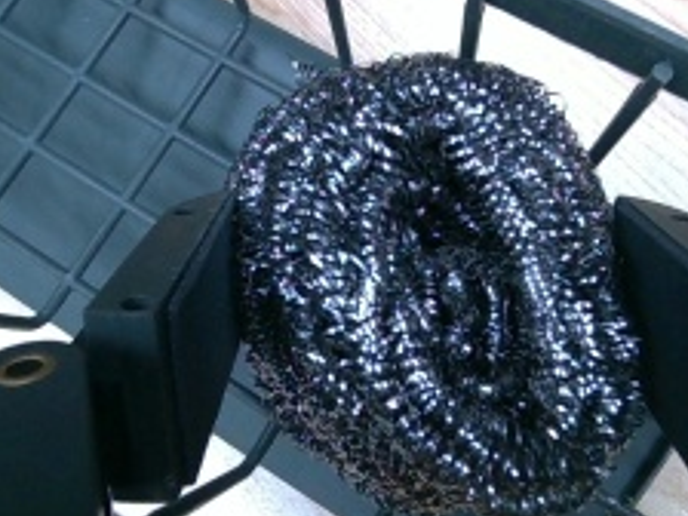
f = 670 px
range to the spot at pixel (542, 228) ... 83 millimeters
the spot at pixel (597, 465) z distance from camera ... 79 millimeters
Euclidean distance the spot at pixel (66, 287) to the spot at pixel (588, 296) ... 139 millimeters
